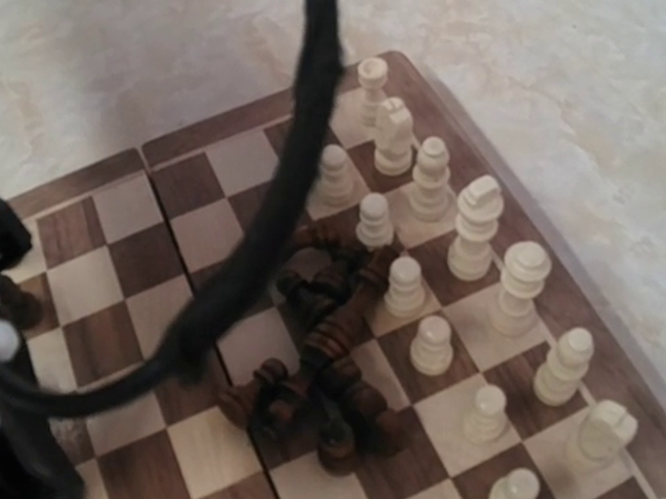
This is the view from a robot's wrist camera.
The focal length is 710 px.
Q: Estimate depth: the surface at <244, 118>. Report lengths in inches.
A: 13.6 inches
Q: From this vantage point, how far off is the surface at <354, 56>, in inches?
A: 15.8 inches
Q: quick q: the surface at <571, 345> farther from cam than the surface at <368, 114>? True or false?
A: False
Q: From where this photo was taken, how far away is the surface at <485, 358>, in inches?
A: 10.7 inches
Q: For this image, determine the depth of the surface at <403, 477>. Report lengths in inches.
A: 9.8 inches
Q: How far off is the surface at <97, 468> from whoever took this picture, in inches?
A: 10.2 inches
